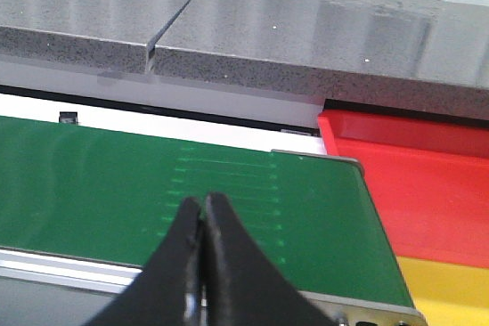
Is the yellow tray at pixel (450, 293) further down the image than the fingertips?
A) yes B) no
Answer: A
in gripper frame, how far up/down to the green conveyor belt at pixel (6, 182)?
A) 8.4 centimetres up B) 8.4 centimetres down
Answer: B
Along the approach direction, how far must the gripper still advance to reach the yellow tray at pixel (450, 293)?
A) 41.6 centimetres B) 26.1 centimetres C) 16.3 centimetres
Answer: C
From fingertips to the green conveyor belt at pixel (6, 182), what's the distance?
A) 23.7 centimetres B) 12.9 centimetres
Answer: A
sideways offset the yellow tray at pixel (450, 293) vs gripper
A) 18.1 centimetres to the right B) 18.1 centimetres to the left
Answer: A
